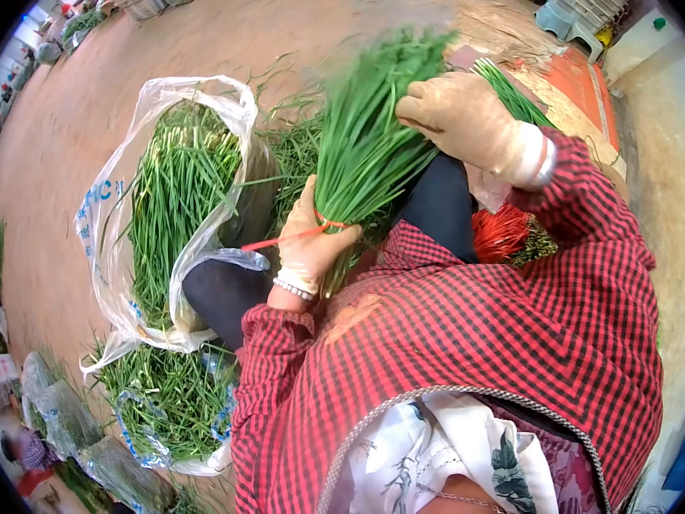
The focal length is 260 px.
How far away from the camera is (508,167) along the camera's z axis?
190 mm

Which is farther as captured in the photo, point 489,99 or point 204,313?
point 204,313

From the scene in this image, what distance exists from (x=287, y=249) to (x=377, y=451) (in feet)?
0.906

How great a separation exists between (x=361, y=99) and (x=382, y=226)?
0.437m

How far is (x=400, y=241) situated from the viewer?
0.434 metres

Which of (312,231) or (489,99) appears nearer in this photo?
(489,99)

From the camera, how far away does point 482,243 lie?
711 mm

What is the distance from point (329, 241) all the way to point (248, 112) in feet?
0.891

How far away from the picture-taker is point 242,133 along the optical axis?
1.295ft

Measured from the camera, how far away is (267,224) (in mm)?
699

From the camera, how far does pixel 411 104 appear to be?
202 millimetres

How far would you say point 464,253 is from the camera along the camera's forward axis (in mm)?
401

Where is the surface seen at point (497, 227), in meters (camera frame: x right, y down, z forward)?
(0.488, -0.095, 0.725)

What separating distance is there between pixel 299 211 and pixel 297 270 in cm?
8.3

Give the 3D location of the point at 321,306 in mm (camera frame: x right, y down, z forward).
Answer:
(-34, 79, 422)

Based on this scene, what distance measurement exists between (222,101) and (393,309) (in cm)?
45.6

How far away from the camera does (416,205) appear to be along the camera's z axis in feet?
1.347

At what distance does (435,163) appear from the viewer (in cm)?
36.8

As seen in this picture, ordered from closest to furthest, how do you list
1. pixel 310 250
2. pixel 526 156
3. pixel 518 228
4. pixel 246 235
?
pixel 526 156 → pixel 310 250 → pixel 246 235 → pixel 518 228

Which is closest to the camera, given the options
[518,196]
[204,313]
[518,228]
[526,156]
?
[526,156]

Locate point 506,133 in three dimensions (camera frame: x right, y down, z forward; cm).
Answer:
(14.3, -10.9, 17.9)

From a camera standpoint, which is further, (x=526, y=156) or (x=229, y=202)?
(x=229, y=202)

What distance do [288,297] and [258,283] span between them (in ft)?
0.586
